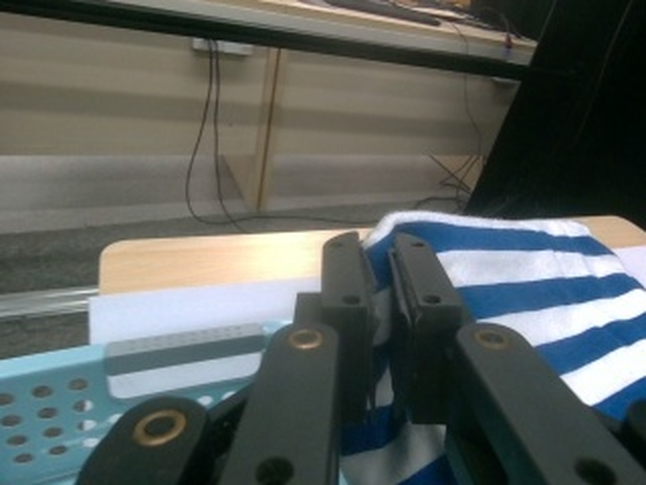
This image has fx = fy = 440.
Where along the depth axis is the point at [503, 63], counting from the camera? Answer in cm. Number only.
120.7
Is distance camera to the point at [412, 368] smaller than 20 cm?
yes
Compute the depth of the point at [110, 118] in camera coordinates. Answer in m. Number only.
1.262
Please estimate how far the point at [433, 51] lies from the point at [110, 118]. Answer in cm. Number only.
91.5
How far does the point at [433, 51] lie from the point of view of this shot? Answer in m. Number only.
1.120
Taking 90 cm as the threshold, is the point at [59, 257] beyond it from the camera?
yes
